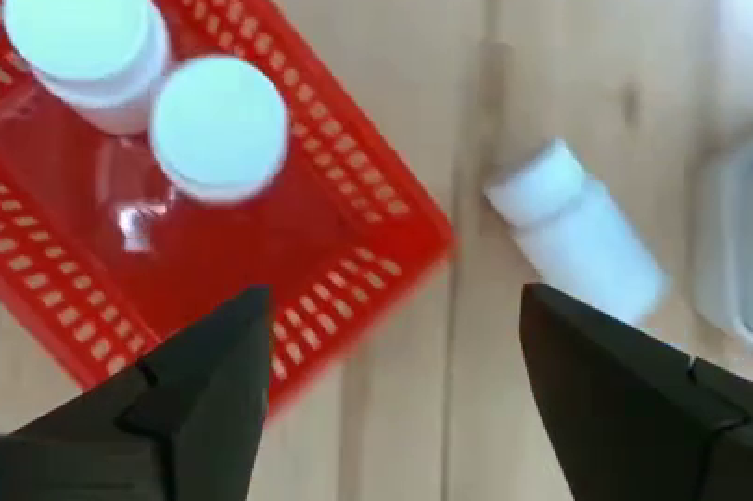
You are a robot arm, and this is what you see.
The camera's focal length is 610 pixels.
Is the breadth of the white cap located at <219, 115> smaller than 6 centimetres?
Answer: Yes
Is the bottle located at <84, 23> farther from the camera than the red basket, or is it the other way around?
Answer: The red basket
